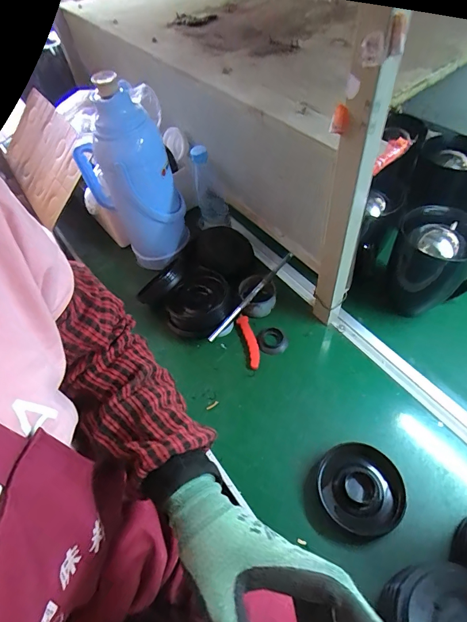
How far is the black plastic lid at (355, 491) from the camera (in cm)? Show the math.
Edges: (362, 443), (362, 539)
Physical size ≈ 14.0 cm
Size in the image = 539 - 443 = 96 px
Focal length ≈ 370 px
Depth = focal length * physical size / size in the image = 370 * 14.0 / 96 = 54.0 cm
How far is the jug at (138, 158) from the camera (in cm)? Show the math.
Edges: (91, 78), (178, 252)
Physical size ≈ 39.2 cm
Size in the image = sqrt((178 - 91)^2 + (252 - 78)^2) = 195 px
Depth = focal length * physical size / size in the image = 370 * 39.2 / 195 = 74.4 cm
